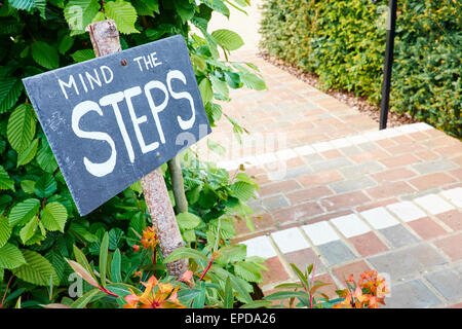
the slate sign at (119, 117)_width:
306 mm
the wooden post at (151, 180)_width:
46 mm
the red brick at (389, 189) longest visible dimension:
189 mm
